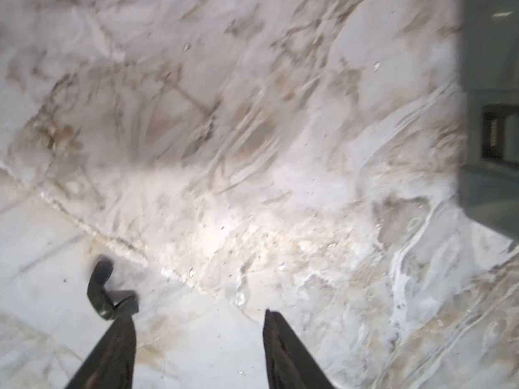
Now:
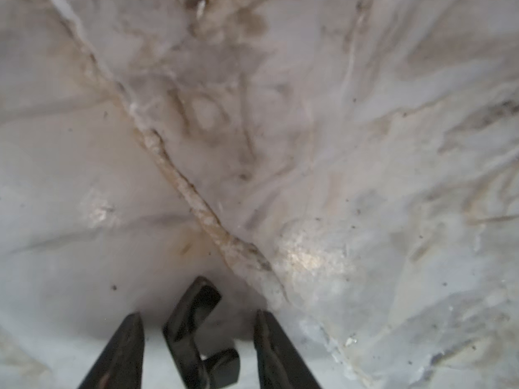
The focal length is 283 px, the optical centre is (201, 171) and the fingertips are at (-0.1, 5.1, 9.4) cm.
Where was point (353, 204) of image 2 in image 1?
[156, 203]
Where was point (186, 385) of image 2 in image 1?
[99, 313]
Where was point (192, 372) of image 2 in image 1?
[100, 306]
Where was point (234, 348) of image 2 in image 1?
[134, 294]
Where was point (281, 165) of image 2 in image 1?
[115, 197]
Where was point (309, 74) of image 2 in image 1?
[109, 156]
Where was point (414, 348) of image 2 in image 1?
[227, 266]
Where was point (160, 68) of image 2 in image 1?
[47, 175]
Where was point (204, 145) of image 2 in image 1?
[78, 200]
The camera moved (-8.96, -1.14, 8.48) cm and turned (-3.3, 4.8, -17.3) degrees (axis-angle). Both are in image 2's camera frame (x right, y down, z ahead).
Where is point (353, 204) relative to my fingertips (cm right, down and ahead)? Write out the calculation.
Match in image 1: (156, 203)
Lens distortion: small
Without the rotation = (156, 203) rotated by (3.3, -4.8, 17.3) degrees = (127, 169)
Parallax in x = 127 − 353 = -226 px
Pixels from centre = 127 − 201 = -74 px
Depth = (focal length × move right − pixels from centre × move ahead) / parallax = (283 × (-8.96) − (-74) × 8.48) / (-226) = (-2535.68 − (-627.52)) / (-226) = -1908.16 / (-226) = 8.4 cm
Right of the camera = (x − centre x) × depth / focal length = (353 − 201) × 8.4 / 283 = 4.5 cm
Down from the camera = (y − centre y) × depth / focal length = (204 − 171) × 8.4 / 283 = 1.0 cm
From the fingertips = (right, down, depth) − fingertips = (4.5, 1.0, 8.4) − (-0.1, 5.1, 9.4) = (4.6, -4.1, -1.0) cm
Is that point where the fingertips would close? no
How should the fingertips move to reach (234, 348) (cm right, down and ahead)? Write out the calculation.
Match in image 1: (134, 294)
Lens distortion: small
Without the rotation = (134, 294) rotated by (3.3, -4.8, 17.3) degrees = (79, 250)
Parallax in x = 79 − 234 = -155 px
Pixels from centre = 79 − 201 = -122 px
Depth = (focal length × move right − pixels from centre × move ahead) / parallax = (283 × (-8.96) − (-122) × 8.48) / (-155) = (-2535.68 − (-1034.56)) / (-155) = -1501.12 / (-155) = 9.7 cm
Right of the camera ≈ 1.2 cm
Down from the camera ≈ 5.7 cm
From the fingertips = (right, down, depth) − fingertips = (1.2, 5.7, 9.7) − (-0.1, 5.1, 9.4) = (1.3, 0.6, 0.3) cm
Is that point where the fingertips would close? yes
